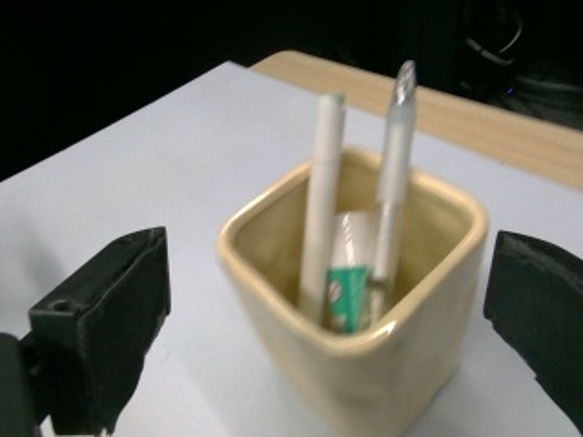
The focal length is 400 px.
Input: Say how far the white pen at <323, 199> is from the surface at <190, 175>.
(a) 451 mm
(b) 240 mm
(c) 128 mm
Output: (b)
Input: From the camera, how far is the white pen at <323, 199>?
(a) 46 mm
(b) 89 mm
(c) 173 mm
(d) 23 mm
Output: (c)
Input: distance the surface at <447, 68> and the surface at <177, 161>
(a) 1126 mm
(b) 739 mm
Output: (a)
Input: Tell me how far into the scene the surface at <394, 48> sits, measured from the camera.
(a) 679 mm
(b) 1331 mm
Output: (b)
Input: depth of the surface at <314, 184>
(a) 172 mm
(b) 88 mm
(c) 663 mm
(d) 338 mm
Output: (a)
Input: What distance is the surface at <137, 228> from the camera at?
(a) 158 mm
(b) 750 mm
(c) 344 mm
Output: (c)
Input: How far away does the surface at <447, 68> sit from the point where this was shot?
(a) 2279 mm
(b) 1255 mm
Output: (b)
Input: Estimate the distance between the camera and the surface at <190, 175>.
(a) 383 mm
(b) 786 mm
Output: (a)
